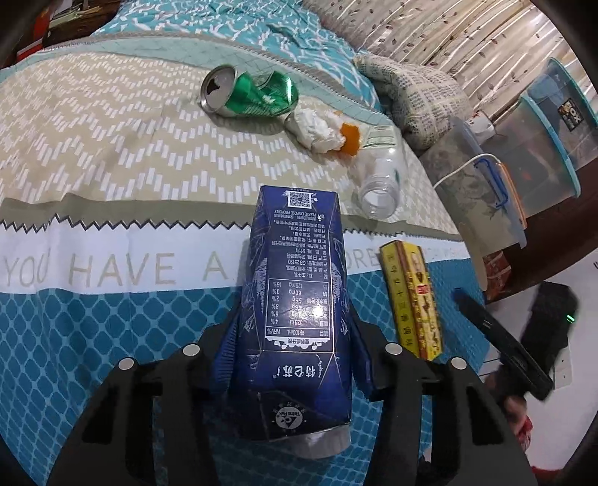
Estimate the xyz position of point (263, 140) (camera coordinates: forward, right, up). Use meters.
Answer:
(0.213, -0.030, 0.113)

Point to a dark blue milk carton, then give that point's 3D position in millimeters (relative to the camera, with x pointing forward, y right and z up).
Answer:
[295, 307], at (90, 1, -23)

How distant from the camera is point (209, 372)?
0.065 meters

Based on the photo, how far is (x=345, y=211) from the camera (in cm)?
22.7

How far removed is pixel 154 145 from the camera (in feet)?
0.477

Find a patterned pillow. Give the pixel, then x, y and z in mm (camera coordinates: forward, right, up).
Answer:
(415, 101), at (529, 387, 472)

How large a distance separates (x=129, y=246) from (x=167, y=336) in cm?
5.7

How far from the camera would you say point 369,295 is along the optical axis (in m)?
0.192

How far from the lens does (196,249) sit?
0.133m

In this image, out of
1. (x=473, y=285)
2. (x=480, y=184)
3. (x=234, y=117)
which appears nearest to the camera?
(x=234, y=117)

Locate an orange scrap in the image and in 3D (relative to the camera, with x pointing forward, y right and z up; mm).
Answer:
(351, 137), at (246, 70, 137)

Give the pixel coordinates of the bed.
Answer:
[112, 156]

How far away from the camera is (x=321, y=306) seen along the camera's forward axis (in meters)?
0.092

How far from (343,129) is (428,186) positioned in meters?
0.353

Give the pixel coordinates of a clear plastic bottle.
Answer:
[379,180]

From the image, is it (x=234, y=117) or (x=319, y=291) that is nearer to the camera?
(x=319, y=291)

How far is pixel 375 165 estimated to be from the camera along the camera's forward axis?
223 millimetres

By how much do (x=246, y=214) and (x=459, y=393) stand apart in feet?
0.532

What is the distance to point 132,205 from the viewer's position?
0.392 ft

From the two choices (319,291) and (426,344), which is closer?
(319,291)

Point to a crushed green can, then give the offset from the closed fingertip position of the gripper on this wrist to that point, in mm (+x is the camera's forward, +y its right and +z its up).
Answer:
[248, 95], offset (46, -41, 180)

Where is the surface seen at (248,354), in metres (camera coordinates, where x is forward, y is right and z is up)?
(0.081, -0.017, -0.040)

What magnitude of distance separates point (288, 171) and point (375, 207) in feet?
0.305
